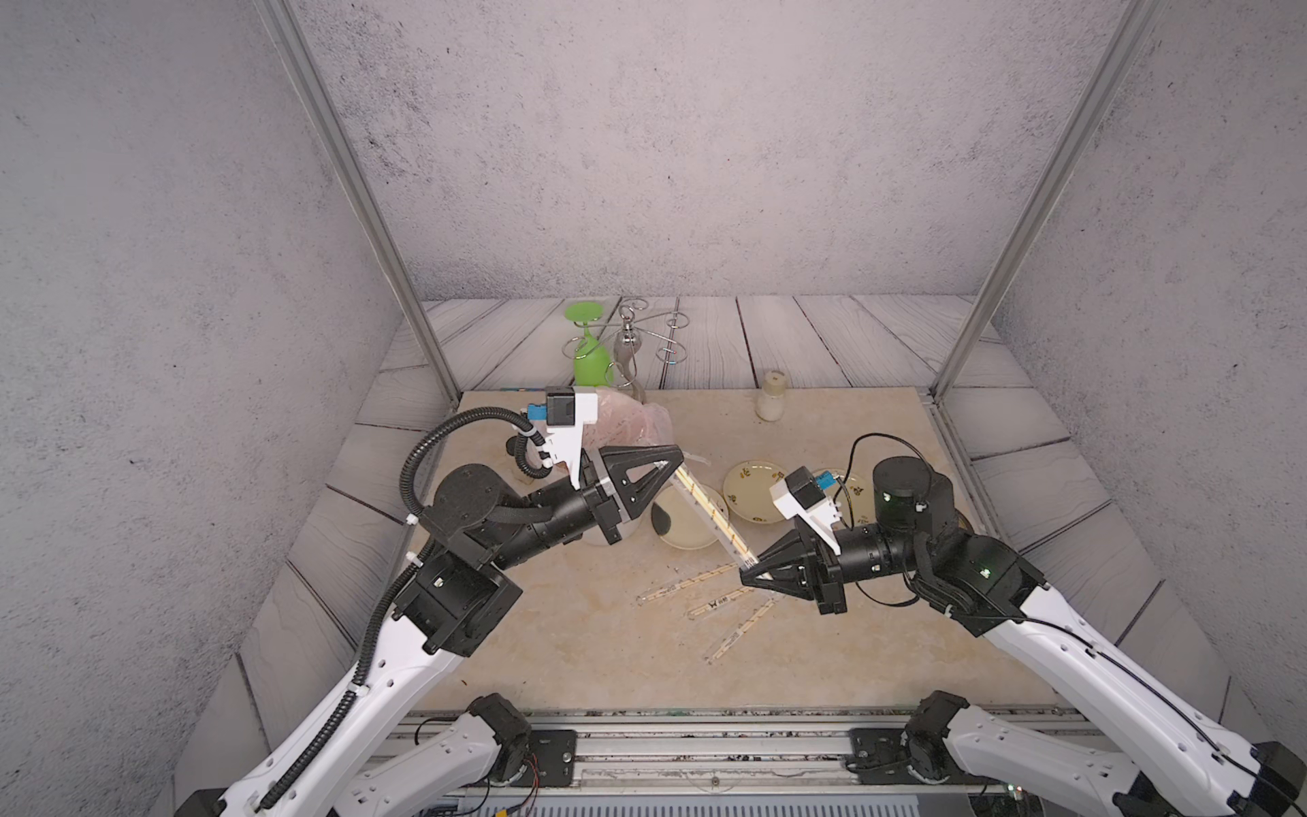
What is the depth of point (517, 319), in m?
1.12
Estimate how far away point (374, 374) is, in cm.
95.9
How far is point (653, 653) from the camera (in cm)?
84.5
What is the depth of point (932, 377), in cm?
124.6
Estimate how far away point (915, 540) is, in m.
0.53
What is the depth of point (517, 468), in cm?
49.2
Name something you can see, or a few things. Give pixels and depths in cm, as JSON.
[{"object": "chrome cup holder stand", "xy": [630, 329], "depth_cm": 92.4}, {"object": "white shaker bottle beige cap", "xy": [770, 404], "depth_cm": 116.6}]
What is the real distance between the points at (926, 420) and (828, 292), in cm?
38.8
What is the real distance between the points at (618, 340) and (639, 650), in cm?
54.1
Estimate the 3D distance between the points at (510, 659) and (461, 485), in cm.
54.2
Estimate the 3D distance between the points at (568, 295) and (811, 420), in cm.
61.1
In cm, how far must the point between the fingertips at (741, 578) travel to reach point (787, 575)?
5.5
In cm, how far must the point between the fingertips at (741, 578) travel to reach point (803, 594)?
6.8
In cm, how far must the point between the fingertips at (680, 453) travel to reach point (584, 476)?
10.2
